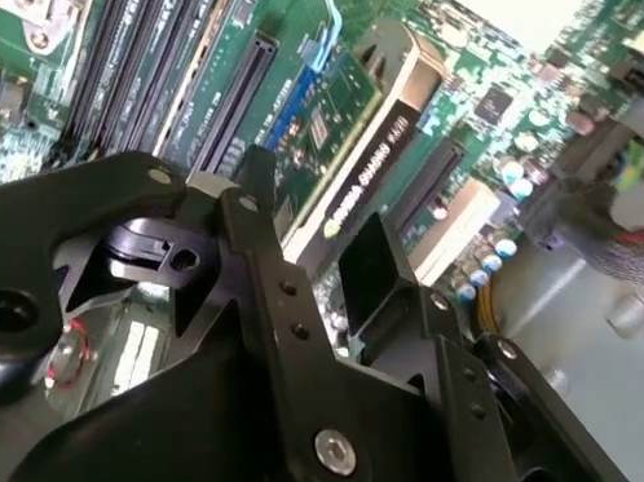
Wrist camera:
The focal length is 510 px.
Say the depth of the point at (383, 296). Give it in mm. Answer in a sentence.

Measured from the camera, the point at (383, 296) is 122 millimetres away.

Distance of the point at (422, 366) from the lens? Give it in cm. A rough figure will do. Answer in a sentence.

Looking through the camera, the point at (422, 366) is about 10 centimetres away.

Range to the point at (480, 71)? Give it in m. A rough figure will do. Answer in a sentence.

The camera is separated from the point at (480, 71) by 0.19 metres.

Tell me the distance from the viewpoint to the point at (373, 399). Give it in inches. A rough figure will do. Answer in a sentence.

The point at (373, 399) lies at roughly 3 inches from the camera.

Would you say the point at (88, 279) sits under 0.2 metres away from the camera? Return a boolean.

true

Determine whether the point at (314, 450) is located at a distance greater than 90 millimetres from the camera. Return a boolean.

false

